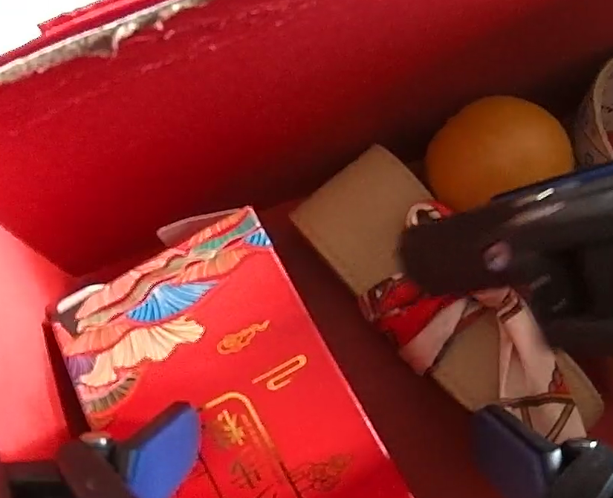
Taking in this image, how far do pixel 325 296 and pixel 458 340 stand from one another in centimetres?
4.9

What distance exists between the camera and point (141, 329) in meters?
0.159

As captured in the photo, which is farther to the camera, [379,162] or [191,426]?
[379,162]

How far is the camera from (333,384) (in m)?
0.150

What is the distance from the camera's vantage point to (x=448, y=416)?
0.173 meters

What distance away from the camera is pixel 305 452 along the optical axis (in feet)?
0.473

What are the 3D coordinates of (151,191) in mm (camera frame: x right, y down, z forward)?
(-49, -19, 169)

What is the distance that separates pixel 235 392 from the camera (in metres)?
0.151

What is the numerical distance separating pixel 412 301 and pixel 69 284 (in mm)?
126

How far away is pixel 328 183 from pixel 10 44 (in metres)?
0.206

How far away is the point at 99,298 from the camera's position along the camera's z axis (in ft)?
0.538

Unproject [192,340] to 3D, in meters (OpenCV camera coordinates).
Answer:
(-0.034, 0.027, 0.157)

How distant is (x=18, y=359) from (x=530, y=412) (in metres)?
0.149

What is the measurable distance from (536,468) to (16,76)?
0.136 metres

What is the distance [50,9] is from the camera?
26.3 centimetres

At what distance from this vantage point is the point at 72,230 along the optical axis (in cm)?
17.1

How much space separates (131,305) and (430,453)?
0.353ft

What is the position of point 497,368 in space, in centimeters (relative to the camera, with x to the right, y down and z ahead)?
(5.7, 3.5, 15.4)

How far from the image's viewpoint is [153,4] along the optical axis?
0.106 m
